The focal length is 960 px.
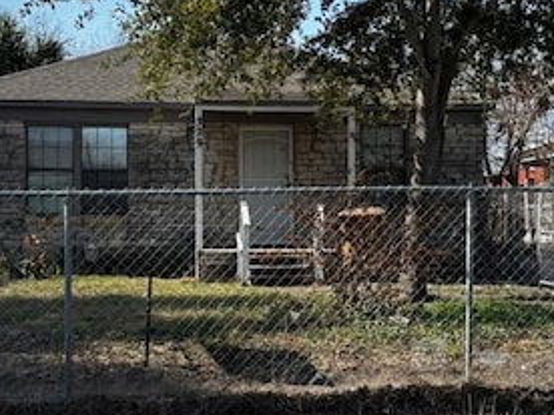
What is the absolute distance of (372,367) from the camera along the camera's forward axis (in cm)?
758

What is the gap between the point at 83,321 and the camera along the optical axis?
987 cm

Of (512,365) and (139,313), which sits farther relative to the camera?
(139,313)

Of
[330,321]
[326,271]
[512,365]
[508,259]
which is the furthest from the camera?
[508,259]

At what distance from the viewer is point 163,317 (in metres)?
10.0

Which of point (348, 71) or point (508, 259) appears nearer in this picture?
point (348, 71)

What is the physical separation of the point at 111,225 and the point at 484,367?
34.3ft

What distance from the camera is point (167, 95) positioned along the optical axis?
666 inches

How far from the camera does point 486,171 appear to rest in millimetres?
18489

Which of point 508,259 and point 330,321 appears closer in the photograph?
point 330,321

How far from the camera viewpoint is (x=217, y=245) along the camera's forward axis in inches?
656

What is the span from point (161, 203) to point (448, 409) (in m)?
10.7

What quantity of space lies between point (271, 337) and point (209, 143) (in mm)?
8709

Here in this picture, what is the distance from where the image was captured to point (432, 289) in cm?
1212

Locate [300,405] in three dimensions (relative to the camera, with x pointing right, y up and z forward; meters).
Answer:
(0.16, -1.40, 6.84)

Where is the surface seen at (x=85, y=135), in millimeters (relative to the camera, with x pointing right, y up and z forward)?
(-3403, 1285, 16964)

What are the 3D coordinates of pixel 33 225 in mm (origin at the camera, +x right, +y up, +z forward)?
(-4278, -313, 16819)

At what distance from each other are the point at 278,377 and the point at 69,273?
1793 mm

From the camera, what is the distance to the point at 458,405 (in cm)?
693

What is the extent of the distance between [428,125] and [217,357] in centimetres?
426

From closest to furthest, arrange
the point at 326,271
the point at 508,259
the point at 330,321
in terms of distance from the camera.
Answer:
1. the point at 330,321
2. the point at 326,271
3. the point at 508,259

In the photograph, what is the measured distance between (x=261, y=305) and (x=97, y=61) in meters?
9.33

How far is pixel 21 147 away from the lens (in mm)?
16625
